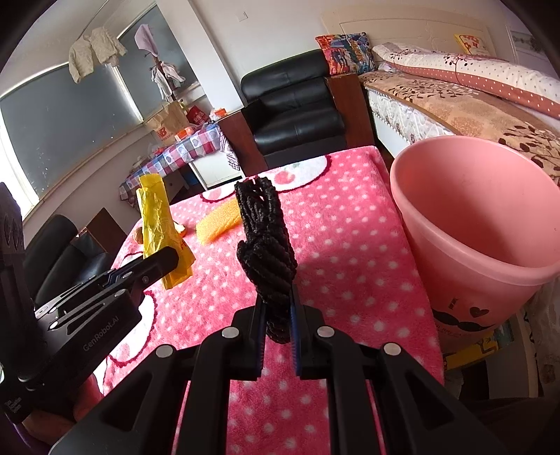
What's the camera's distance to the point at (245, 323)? 0.09 m
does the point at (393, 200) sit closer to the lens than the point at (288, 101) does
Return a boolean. True
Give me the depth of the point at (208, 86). 1.53 m
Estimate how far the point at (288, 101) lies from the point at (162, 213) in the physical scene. 1.60 m
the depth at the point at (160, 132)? 1.54 m
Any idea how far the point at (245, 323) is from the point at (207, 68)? 2.11 m
